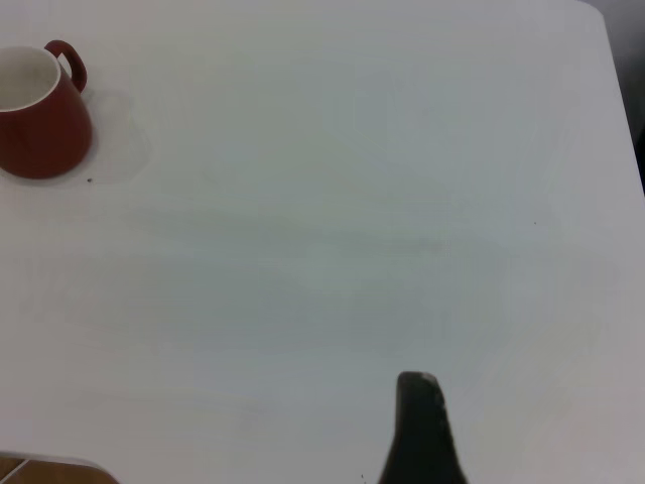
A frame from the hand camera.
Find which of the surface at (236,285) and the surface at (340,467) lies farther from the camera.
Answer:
surface at (236,285)
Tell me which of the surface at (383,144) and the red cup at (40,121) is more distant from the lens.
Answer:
surface at (383,144)
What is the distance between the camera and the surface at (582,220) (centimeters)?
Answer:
56.0
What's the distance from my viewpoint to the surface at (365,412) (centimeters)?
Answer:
46.7
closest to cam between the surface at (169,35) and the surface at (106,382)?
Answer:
surface at (106,382)
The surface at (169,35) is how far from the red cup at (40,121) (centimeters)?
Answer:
21.6
